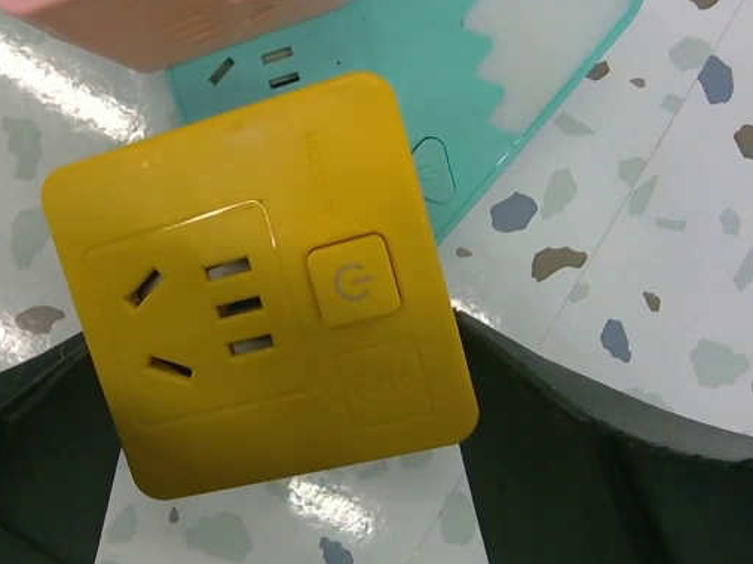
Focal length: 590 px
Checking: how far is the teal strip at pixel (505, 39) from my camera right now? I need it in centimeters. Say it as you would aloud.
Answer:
Fourteen centimetres.
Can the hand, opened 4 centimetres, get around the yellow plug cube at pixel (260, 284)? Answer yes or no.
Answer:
No.
